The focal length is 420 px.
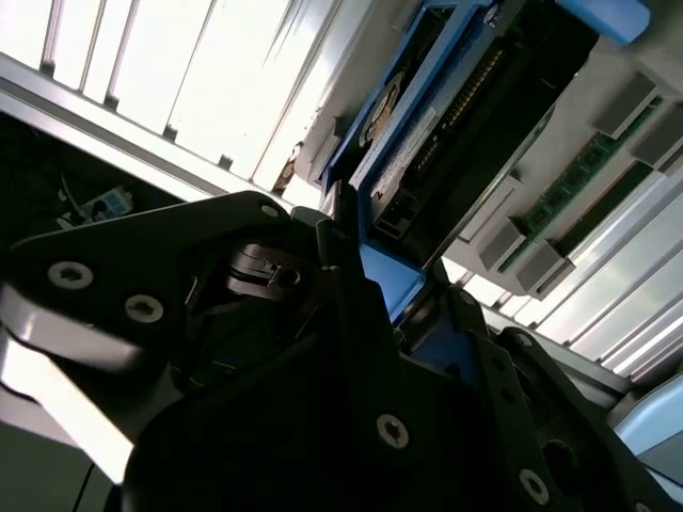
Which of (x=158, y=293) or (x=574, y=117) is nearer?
(x=158, y=293)

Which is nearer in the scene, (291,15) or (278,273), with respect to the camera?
(278,273)

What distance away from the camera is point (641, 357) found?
369 mm

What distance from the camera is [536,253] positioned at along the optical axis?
0.305 metres

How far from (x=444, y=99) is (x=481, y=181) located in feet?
0.087

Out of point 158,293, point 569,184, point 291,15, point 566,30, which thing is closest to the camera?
point 158,293

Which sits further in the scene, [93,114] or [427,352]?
[93,114]

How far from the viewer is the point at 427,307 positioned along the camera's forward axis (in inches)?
5.15

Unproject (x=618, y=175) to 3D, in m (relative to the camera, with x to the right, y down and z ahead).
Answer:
(0.185, -0.052, 0.278)

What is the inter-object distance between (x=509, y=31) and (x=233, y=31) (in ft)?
0.615

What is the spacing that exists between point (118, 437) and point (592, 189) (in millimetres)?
310

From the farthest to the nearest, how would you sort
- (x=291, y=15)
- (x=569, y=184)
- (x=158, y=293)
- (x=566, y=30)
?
(x=569, y=184) > (x=291, y=15) > (x=566, y=30) > (x=158, y=293)

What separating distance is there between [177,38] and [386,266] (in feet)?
0.682

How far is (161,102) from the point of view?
267mm

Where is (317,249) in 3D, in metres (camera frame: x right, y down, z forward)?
(-0.006, -0.001, 0.113)

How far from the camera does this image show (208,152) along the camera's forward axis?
0.929ft

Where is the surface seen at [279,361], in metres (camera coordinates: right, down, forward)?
(-0.011, 0.020, 0.078)

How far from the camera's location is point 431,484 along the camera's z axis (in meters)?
0.066

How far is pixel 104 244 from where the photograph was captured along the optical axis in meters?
0.075

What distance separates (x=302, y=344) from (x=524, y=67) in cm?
9.2

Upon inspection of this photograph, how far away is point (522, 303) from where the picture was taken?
0.341 metres

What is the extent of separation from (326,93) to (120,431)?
0.240m

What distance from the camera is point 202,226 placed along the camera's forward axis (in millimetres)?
93
